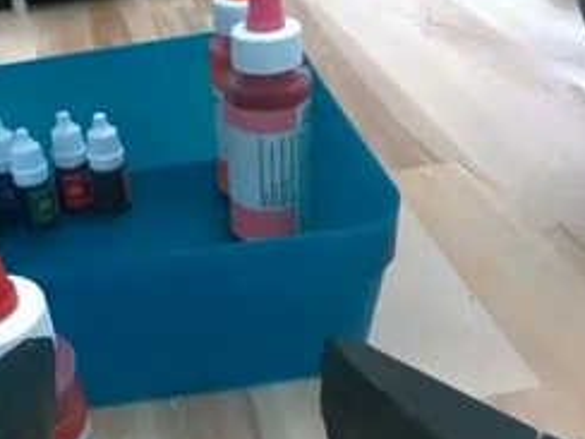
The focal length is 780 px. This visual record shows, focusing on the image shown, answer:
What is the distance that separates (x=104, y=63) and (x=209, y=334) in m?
0.18

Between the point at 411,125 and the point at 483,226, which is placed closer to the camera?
the point at 483,226

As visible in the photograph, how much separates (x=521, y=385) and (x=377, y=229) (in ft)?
0.28

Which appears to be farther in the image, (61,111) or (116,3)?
(116,3)

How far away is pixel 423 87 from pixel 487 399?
25.1 centimetres

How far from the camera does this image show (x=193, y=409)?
0.906 feet

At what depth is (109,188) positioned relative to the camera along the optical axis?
37.0 cm

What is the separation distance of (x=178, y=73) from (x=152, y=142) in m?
0.04

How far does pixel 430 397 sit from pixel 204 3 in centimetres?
60.2

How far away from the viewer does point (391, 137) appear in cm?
44.0

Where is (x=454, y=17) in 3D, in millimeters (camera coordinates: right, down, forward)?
(108, -141, 586)

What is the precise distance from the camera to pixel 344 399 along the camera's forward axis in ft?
0.33

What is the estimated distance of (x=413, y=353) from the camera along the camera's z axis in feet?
0.99

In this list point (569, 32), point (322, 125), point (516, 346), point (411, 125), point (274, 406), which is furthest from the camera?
point (569, 32)

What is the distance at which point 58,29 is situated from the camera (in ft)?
2.02

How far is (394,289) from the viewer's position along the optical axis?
0.33 metres

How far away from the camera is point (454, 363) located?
0.30m

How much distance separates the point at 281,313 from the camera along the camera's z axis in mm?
262

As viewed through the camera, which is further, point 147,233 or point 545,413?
point 147,233

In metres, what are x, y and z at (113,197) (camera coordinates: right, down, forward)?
(-0.087, -0.011, 0.373)

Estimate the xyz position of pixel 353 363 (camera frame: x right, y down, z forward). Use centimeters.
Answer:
(0.7, 1.8, 10.0)

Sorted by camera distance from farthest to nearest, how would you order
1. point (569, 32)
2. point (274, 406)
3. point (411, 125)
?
point (569, 32)
point (411, 125)
point (274, 406)

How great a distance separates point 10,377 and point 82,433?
11.5 cm
